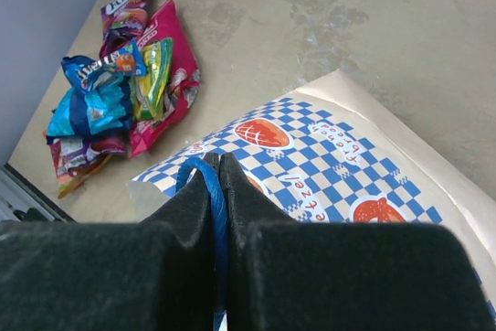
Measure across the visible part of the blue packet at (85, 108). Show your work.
Physical size ≈ 14.4 cm
Endpoints: (52, 115), (130, 100)
Apparent size = √((130 − 52)² + (115 − 100)²) = 79 px
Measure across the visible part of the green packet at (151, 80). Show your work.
Physical size ≈ 13.0 cm
Endpoints: (145, 119), (157, 42)
Apparent size = √((157 − 145)² + (119 − 42)²) = 78 px
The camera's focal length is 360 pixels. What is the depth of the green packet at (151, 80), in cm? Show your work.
Distance = focal length × physical size ÷ apparent size = 360 × 13.0 ÷ 78 = 60.0 cm
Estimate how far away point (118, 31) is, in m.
0.687
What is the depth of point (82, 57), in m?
0.662
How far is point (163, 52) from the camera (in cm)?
57.3
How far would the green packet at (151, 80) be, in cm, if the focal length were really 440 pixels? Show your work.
Distance = focal length × physical size ÷ apparent size = 440 × 13.0 ÷ 78 = 73.3 cm
